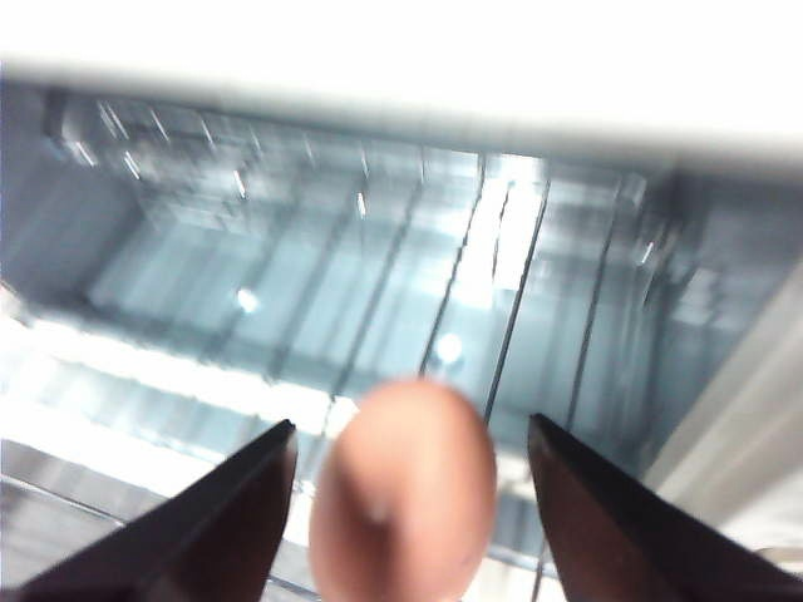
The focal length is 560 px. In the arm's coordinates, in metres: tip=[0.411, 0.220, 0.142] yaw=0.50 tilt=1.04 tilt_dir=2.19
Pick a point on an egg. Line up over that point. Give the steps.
Egg: pixel (403, 496)
Going straight down, the gripper lands at: (415, 434)
Offset right in the picture ≈ -0.002 m
Offset up in the picture ≈ -0.014 m
Picture right, in the arm's axes = (cos(yaw), sin(yaw)) = (cos(0.50), sin(0.50)) = (0.878, 0.479)
Picture up, in the arm's axes = (-sin(yaw), cos(yaw)) = (-0.479, 0.878)
Move = offset right × picture right + offset up × picture up = -0.002 × (0.878, 0.479) + (-0.014) × (-0.479, 0.878) = (0.005, -0.013) m
Goal = tip + move = (0.411, 0.220) + (0.005, -0.013) = (0.416, 0.207) m
Distance to move = √(0.005² + (-0.013)²) = 0.014 m
Lined up before moving (within 0.02 m)? 0.014 < 0.02, so yes
